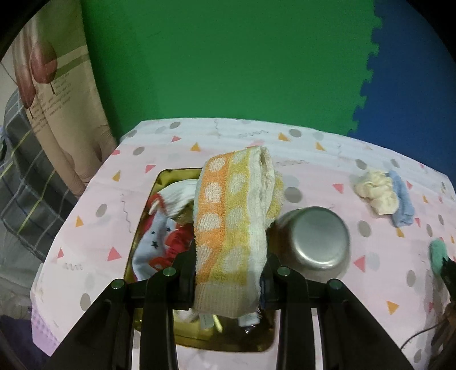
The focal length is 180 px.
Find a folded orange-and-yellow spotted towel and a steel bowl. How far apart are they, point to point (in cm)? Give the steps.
Folded orange-and-yellow spotted towel: at (228, 224), depth ~ 10.1 cm
Steel bowl: at (316, 242), depth ~ 18.4 cm
Difference in the image plane ~ 11.3 cm
Depth difference = 18.4 - 10.1 = 8.3 cm
Total distance = sqrt(difference in the image plane**2 + depth difference**2) = sqrt(11.3**2 + 8.3**2) = 14.0 cm
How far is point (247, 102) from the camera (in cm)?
38.7
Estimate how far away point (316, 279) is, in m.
0.18
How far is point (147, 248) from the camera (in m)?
0.17
